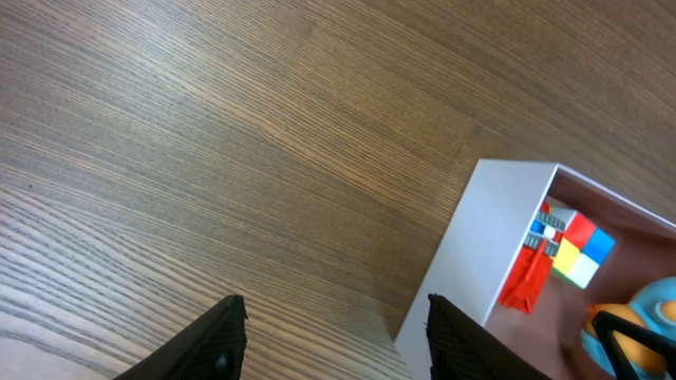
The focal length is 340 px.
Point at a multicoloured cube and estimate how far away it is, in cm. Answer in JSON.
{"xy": [587, 244], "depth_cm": 28.3}
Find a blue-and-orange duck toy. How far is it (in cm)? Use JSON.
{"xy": [649, 310], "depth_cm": 27.1}
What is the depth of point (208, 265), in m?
0.281
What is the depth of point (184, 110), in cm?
26.4
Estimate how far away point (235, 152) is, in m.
0.274
